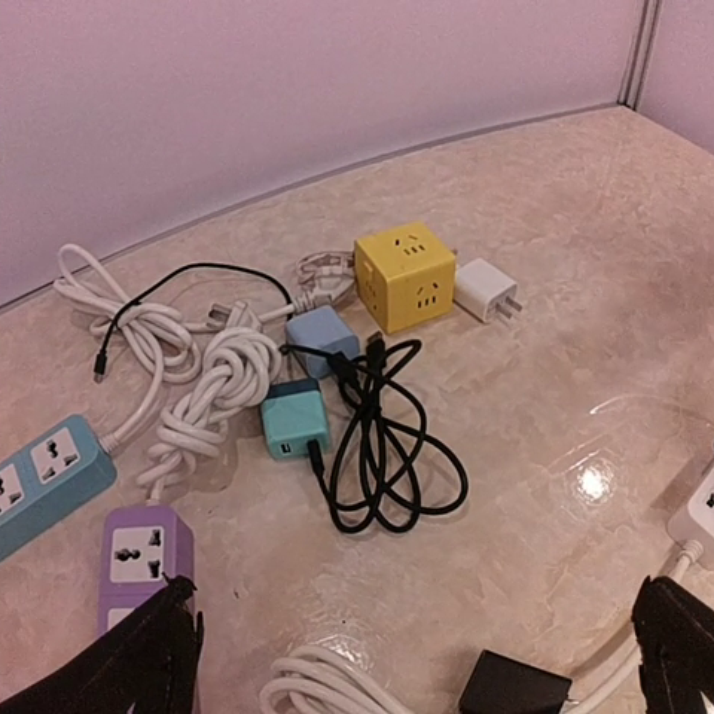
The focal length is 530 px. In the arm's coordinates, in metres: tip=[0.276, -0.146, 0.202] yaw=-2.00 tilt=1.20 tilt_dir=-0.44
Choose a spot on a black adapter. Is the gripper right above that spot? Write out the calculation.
Black adapter: pixel (503, 684)
Where the gripper would land: (402, 703)
Gap right in the picture ≈ 0.050 m
Gap up in the picture ≈ 0.004 m
Picture right, in the arm's axes = (cos(yaw), sin(yaw)) = (cos(-2.00), sin(-2.00)) = (-0.416, -0.909)
Picture up, in the arm's axes = (-sin(yaw), cos(yaw)) = (0.909, -0.416)
Move = gap right · picture right + gap up · picture up = 0.050 · (-0.416, -0.909) + 0.004 · (0.909, -0.416) = (-0.017, -0.047) m
New position = tip + move = (0.276, -0.146) + (-0.017, -0.047) = (0.259, -0.193) m
Distance to move = √((-0.017)² + (-0.047)²) = 0.050 m
Lined up (within 0.02 m)? 0.050 ≥ 0.02, so no
